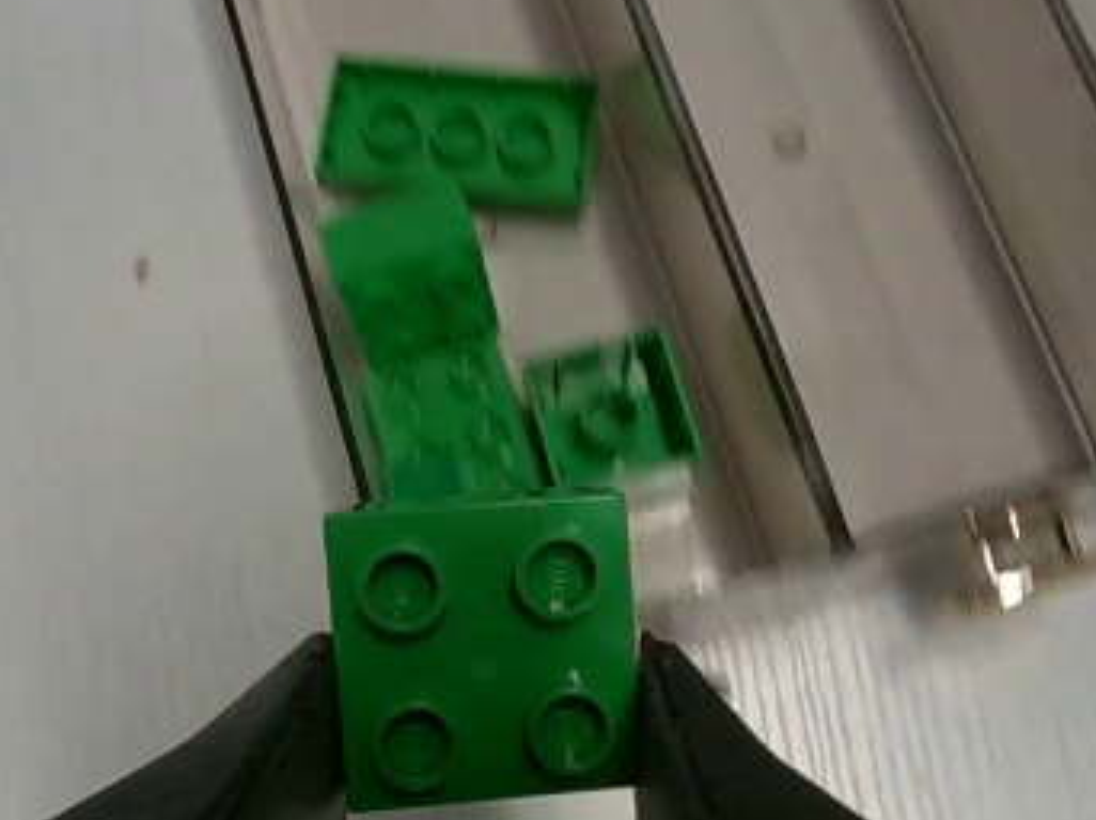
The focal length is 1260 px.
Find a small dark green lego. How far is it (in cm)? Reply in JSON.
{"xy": [488, 664], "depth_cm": 13.2}
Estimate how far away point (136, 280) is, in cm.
30.1
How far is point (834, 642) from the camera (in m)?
0.277
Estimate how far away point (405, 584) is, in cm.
13.2
